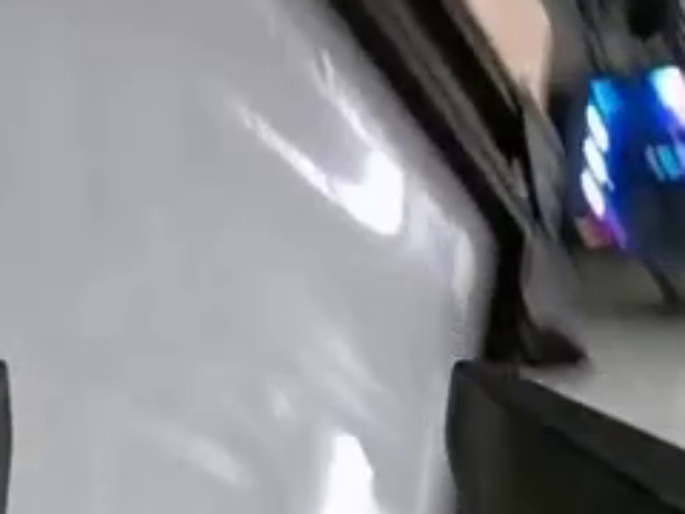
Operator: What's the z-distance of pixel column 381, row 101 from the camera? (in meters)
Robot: 0.453
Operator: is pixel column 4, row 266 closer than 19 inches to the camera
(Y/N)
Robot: Y
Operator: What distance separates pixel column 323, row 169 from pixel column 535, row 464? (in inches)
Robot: 12.5
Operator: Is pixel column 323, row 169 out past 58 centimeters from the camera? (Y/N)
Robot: N
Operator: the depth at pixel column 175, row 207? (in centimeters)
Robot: 31.4
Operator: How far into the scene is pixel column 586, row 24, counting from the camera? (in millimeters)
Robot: 3614
